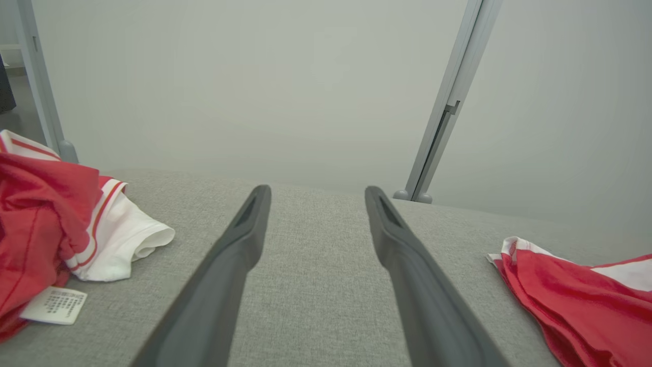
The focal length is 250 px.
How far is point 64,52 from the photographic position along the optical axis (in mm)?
551

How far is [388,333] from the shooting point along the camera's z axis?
194 mm

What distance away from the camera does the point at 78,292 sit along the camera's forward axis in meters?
0.181

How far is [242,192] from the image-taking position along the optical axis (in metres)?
0.356

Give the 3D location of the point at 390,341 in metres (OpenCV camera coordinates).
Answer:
(0.048, 0.125, 0.187)

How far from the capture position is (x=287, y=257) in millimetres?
249

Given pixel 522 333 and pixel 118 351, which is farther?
pixel 522 333

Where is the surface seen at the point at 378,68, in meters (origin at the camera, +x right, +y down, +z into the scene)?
(0.116, -0.249, 0.565)

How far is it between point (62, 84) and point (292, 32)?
1.961ft

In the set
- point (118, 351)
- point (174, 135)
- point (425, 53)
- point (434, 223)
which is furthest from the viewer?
point (174, 135)

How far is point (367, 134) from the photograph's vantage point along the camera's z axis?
0.635 m

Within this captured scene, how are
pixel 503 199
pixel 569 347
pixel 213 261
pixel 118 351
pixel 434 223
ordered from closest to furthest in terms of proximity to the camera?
pixel 213 261 < pixel 118 351 < pixel 569 347 < pixel 434 223 < pixel 503 199

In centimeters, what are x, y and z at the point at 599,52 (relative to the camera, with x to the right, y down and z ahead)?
(62.1, -28.7, 53.2)

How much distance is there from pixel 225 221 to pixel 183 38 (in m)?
0.489

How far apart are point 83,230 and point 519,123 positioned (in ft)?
2.668

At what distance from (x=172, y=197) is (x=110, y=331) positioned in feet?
0.599

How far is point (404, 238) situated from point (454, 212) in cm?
37.3

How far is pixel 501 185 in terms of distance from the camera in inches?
27.19

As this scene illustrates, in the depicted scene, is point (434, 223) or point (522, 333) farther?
point (434, 223)

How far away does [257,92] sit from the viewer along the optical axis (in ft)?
1.941

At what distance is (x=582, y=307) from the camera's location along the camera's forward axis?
0.214m

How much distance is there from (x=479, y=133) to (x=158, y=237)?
694mm
